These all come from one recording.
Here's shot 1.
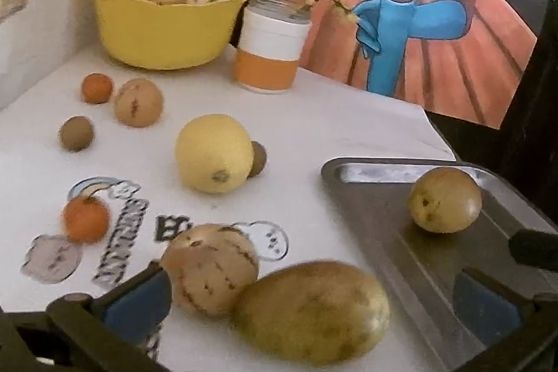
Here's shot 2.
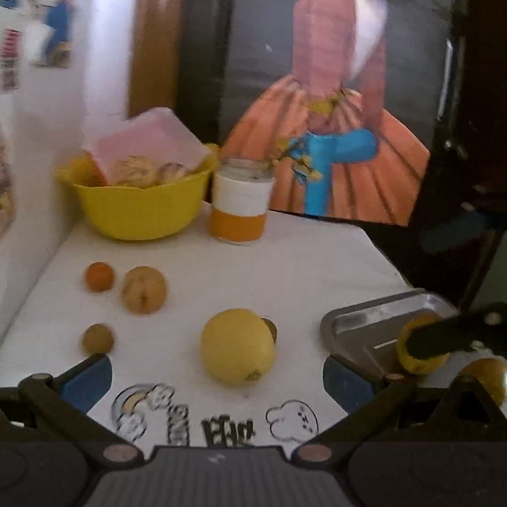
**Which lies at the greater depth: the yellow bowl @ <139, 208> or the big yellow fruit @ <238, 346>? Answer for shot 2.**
The yellow bowl is further.

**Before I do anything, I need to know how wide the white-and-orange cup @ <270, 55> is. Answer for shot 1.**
3.0 in

